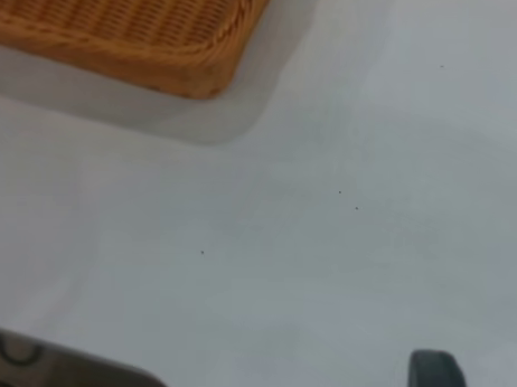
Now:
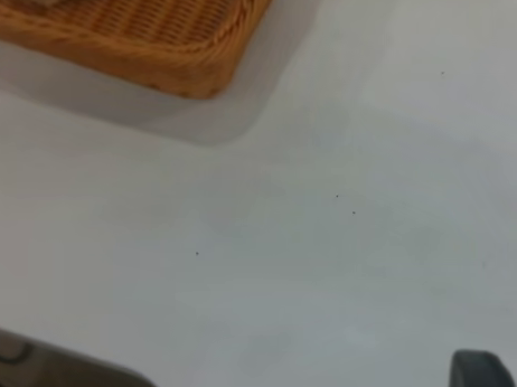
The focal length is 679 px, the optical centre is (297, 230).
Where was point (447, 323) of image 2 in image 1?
[451, 316]
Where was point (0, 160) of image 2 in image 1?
[5, 165]
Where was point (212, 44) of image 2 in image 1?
[211, 44]
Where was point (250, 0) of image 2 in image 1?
[248, 0]
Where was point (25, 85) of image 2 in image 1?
[27, 90]
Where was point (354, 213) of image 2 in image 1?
[356, 208]
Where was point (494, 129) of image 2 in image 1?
[494, 121]
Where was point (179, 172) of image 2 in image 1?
[182, 172]
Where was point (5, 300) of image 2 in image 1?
[13, 303]
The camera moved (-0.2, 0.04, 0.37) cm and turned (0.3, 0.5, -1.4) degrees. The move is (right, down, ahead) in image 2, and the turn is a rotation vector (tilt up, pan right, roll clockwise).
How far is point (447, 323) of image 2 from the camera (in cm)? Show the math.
Same point in image 1: (451, 316)
Lens distortion: small
Without the rotation = (451, 316) rotated by (-0.3, -0.5, 1.4) degrees = (443, 323)
Disparity in x = 443 − 447 = -4 px, too small to triangulate
Depth by eye ≈ 43.2 cm
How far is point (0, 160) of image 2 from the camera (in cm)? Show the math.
Same point in image 1: (5, 165)
Lens distortion: small
Without the rotation = (5, 165) rotated by (-0.3, -0.5, 1.4) degrees = (0, 161)
Disparity in y = 161 − 160 = 1 px, too small to triangulate
Depth by eye ≈ 47.9 cm
